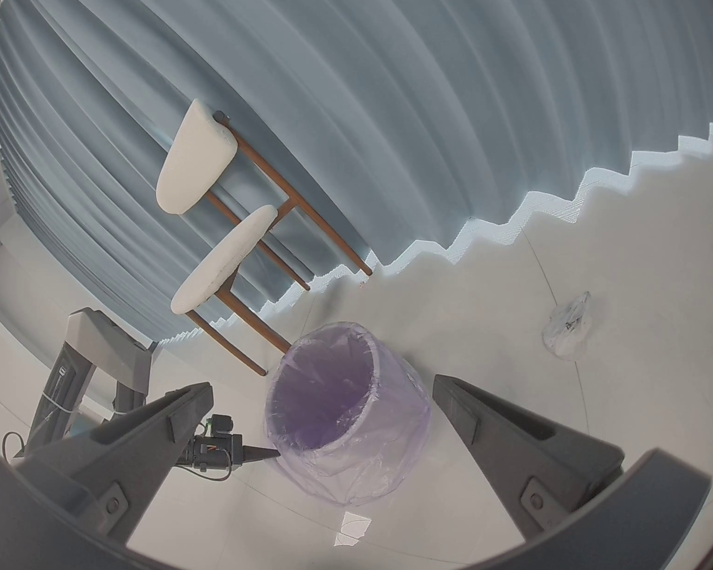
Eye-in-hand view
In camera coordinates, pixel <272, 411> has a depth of 37.2 cm.
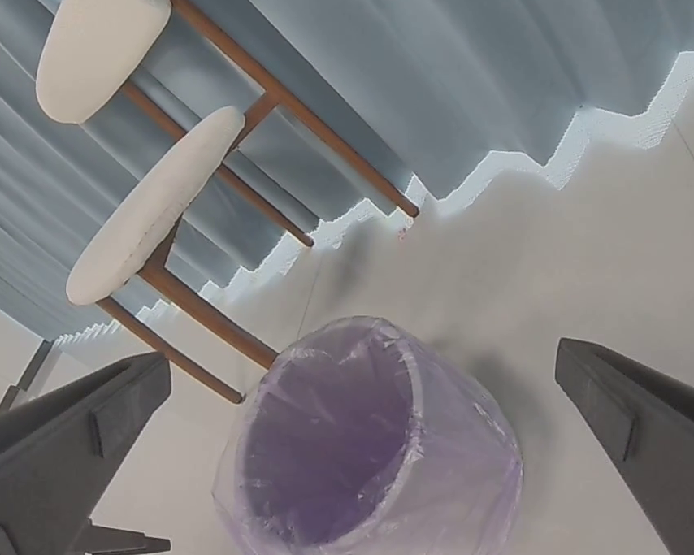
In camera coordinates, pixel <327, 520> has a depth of 33.9 cm.
